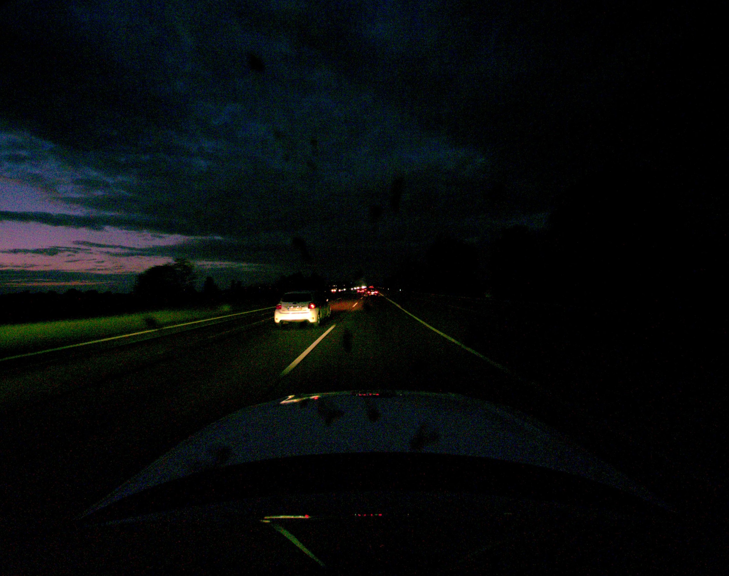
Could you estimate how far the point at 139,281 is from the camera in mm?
41861

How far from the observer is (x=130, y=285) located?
41589mm

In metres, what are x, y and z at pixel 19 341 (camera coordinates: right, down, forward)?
(-9.49, 1.46, 7.40)

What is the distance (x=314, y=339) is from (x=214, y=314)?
11.8m

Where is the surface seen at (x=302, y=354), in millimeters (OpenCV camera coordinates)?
(-1546, 1560, 6295)

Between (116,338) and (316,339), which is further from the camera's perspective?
(116,338)

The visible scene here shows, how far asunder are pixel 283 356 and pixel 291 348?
0.97 metres

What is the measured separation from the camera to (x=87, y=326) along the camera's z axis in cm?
929

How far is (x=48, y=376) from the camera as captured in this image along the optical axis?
3.94m

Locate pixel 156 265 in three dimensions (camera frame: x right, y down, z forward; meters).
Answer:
(-33.74, -3.19, 43.21)

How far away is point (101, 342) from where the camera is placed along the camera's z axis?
8.37 m

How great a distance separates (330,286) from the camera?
253ft

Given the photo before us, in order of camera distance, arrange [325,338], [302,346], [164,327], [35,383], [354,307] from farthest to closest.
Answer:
[354,307], [164,327], [325,338], [302,346], [35,383]

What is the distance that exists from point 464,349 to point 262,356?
4.74m

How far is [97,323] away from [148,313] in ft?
7.74

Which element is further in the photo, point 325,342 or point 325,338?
point 325,338

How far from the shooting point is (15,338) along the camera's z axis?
731 centimetres

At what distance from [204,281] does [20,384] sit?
5941 cm

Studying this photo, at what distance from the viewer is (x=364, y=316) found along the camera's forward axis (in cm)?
1487

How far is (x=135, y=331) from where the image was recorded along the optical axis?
35.2ft

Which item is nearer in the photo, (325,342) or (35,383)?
(35,383)

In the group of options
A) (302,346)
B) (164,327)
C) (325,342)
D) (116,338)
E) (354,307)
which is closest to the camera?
(302,346)

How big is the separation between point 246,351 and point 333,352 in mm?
2189
